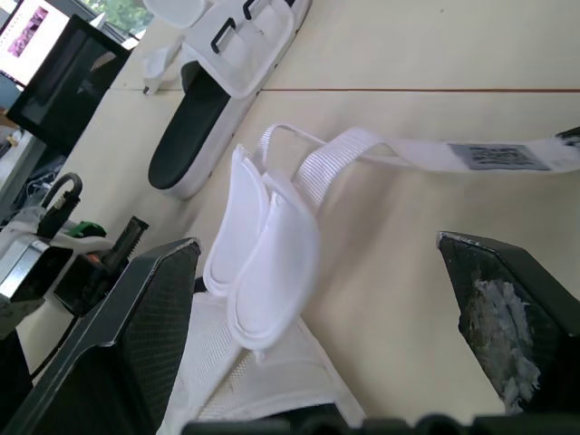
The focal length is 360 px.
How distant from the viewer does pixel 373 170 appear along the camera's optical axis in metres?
0.23

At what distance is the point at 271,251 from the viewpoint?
16.6cm

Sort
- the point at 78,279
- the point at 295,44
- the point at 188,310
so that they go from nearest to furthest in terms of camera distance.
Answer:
the point at 188,310, the point at 78,279, the point at 295,44

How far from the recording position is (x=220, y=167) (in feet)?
1.14

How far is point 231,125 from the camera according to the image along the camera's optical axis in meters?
0.34

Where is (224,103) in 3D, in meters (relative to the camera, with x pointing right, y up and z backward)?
(-0.062, 0.112, -0.338)

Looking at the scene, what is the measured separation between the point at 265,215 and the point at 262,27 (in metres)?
0.24

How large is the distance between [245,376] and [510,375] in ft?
0.43

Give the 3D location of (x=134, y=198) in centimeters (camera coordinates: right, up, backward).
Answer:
(-18.7, 2.8, -42.8)

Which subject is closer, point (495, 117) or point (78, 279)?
point (495, 117)

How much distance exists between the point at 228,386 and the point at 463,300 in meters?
0.12

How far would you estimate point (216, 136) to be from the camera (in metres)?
0.34

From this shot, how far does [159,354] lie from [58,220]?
0.699 feet

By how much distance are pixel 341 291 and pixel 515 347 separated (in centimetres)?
14.3

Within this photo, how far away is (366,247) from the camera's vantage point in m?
0.21

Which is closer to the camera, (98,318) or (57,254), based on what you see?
(98,318)

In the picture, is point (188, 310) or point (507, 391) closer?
point (507, 391)

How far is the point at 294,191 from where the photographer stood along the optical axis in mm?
146

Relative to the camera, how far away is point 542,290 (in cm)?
6.5

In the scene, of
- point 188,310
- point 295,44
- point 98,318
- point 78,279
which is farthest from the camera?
point 295,44

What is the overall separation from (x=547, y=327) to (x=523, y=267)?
1.4 cm

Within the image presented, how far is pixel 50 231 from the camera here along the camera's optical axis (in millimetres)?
236

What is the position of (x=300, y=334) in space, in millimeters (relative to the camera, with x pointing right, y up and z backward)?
(6, -63, -197)
